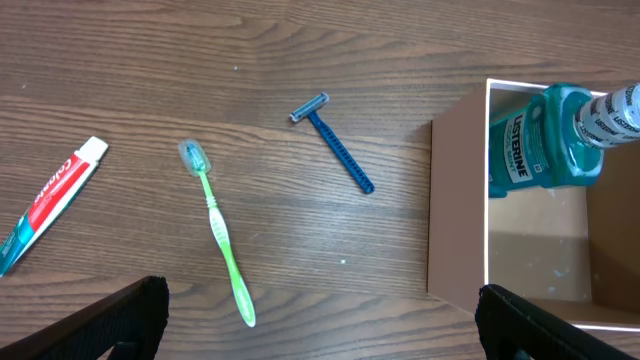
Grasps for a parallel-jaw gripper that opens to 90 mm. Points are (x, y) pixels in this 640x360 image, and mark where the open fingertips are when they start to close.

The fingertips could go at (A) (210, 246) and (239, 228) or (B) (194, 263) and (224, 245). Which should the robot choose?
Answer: A

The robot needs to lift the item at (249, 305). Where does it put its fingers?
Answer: [[205, 238], [238, 225]]

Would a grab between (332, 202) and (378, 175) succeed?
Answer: No

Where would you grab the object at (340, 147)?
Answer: [[325, 159], [349, 140]]

